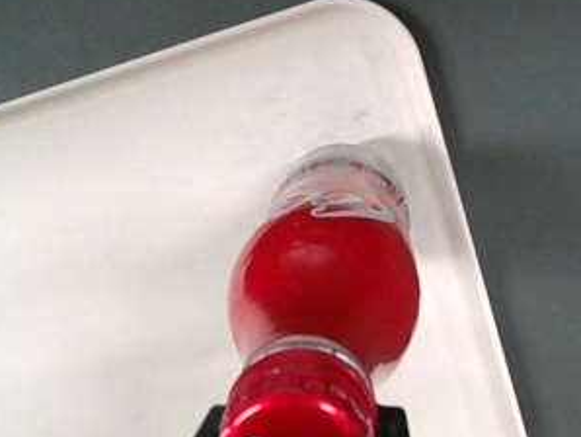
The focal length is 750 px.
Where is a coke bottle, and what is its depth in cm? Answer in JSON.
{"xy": [322, 283], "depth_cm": 17.8}
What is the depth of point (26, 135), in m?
0.343
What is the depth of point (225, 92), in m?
0.326
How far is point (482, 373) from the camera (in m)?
0.331
